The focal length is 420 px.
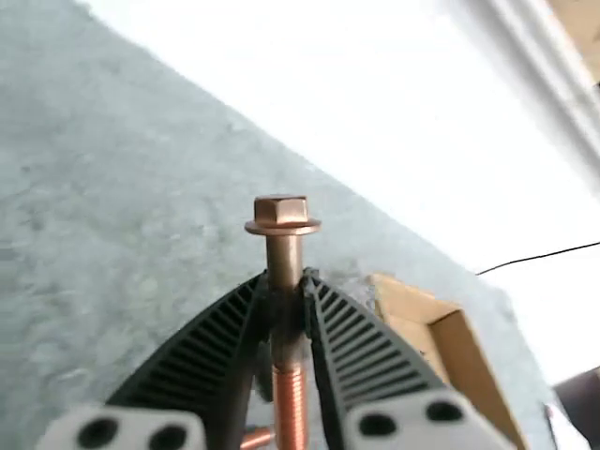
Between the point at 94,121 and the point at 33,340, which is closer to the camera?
the point at 33,340

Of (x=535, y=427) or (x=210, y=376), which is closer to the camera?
(x=210, y=376)

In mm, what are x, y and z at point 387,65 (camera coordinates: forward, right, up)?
(423, 87, 161)

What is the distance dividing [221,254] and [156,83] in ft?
0.567

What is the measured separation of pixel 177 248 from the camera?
0.269m

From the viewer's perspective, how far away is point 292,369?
0.110 m

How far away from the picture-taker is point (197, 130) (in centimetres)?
36.7

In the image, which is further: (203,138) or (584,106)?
(584,106)

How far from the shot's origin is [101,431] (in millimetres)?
74

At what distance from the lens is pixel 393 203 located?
22.25 inches

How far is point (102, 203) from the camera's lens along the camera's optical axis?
0.250m

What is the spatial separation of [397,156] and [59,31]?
14.09 inches

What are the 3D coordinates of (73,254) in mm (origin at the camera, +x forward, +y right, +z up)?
(217, -116, -15)

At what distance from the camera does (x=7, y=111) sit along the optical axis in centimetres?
24.1

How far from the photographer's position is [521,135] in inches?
19.81

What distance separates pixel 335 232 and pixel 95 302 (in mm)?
266

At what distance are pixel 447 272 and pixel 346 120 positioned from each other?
0.930 ft

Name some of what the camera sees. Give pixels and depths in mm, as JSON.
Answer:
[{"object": "cardboard box", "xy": [441, 324], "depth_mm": 445}, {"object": "copper bolt", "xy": [281, 219], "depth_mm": 107}]
